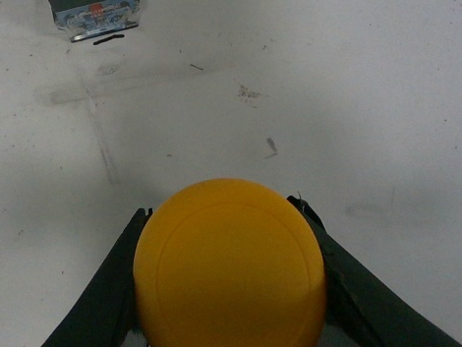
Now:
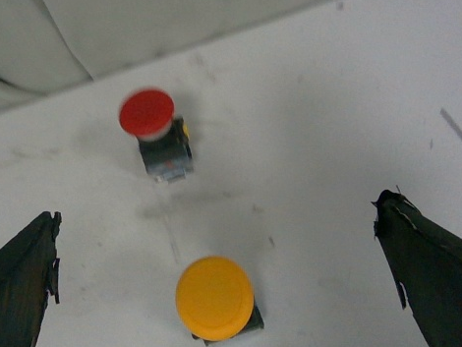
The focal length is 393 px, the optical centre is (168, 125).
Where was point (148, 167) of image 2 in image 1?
[59, 13]
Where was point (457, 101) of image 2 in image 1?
out of view
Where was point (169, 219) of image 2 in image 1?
[97, 107]
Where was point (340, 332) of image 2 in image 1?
hidden
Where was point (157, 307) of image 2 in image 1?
[78, 256]
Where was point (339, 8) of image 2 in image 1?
out of view
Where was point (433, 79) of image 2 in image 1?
out of view
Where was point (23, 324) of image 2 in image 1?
on the gripper
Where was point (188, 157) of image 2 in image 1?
out of view
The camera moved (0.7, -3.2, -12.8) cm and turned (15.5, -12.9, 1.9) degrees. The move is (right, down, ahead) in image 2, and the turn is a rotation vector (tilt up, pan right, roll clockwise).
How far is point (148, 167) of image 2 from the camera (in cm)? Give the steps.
Same point in image 1: (59, 13)
Lens distortion: small
Without the rotation = (59, 13) rotated by (-15.5, 12.9, -1.9) degrees = (151, 126)
Parallax in y = 126 − 167 = -41 px
Pixels from centre = 126 − 125 = 1 px
Depth = (focal length × move down − pixels from centre × move ahead) / parallax = (393 × (-3.2) − 1 × (-12.8)) / (-41) = (-1257.6 − (-12.8)) / (-41) = -1244.8 / (-41) = 30.4 cm
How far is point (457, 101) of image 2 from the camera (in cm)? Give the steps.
Same point in image 1: out of view, so can't triangulate
Depth ≈ 29.2 cm
